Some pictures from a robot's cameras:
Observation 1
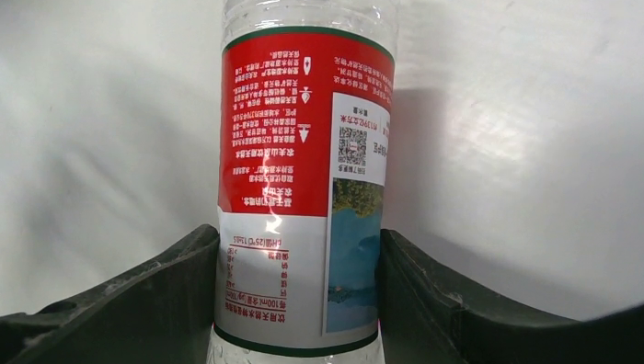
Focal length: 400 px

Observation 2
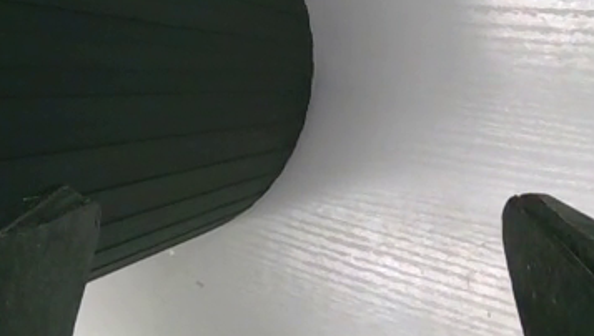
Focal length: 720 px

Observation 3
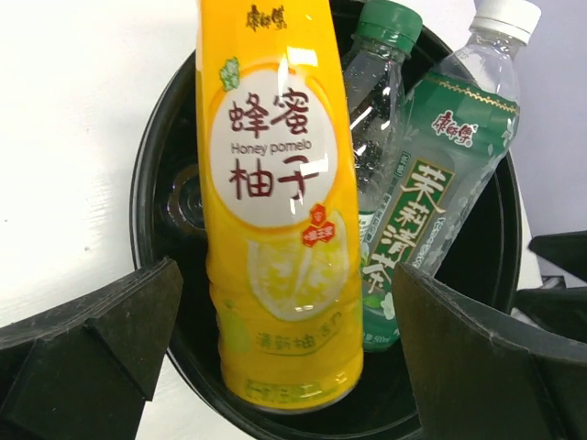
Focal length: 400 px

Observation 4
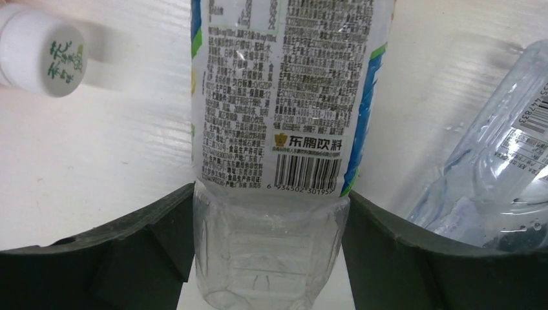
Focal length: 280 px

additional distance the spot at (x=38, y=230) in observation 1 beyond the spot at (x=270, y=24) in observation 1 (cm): 19.4
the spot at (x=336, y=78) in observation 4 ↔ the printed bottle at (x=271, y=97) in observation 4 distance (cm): 1.9
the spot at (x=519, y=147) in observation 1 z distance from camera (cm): 14.3
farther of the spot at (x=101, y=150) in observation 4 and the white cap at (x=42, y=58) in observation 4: spot at (x=101, y=150) in observation 4
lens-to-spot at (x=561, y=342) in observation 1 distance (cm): 4.5
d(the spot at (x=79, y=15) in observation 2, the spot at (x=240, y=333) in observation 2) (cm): 22.4
